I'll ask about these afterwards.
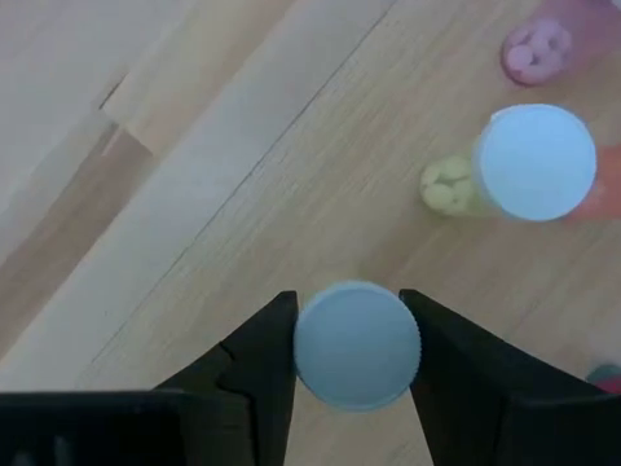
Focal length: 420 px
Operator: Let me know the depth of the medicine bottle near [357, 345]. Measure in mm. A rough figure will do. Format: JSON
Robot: {"value_mm": 88}
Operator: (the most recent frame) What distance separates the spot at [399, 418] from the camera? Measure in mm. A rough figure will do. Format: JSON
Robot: {"value_mm": 165}
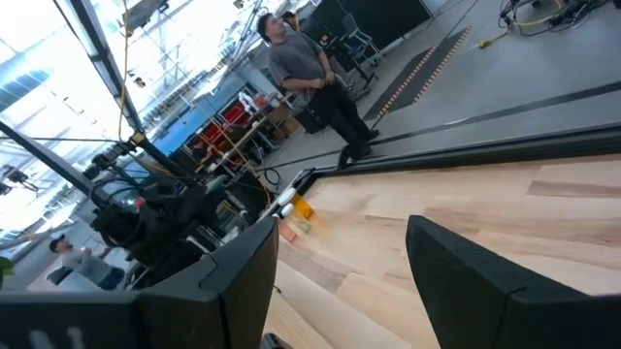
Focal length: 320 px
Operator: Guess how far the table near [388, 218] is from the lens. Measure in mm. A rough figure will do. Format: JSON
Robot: {"value_mm": 443}
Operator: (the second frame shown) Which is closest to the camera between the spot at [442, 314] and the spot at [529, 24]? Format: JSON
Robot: {"value": "spot at [442, 314]"}
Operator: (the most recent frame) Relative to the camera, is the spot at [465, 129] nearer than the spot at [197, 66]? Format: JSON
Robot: {"value": true}
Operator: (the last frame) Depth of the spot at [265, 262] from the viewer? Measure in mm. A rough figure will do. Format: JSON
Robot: {"value_mm": 86}
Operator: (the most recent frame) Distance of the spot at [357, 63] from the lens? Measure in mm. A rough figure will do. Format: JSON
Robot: {"value_mm": 4680}
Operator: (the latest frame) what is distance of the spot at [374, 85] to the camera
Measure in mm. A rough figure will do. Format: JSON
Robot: {"value_mm": 4615}
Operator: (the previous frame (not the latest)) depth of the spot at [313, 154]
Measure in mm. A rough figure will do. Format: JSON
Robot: {"value_mm": 163}
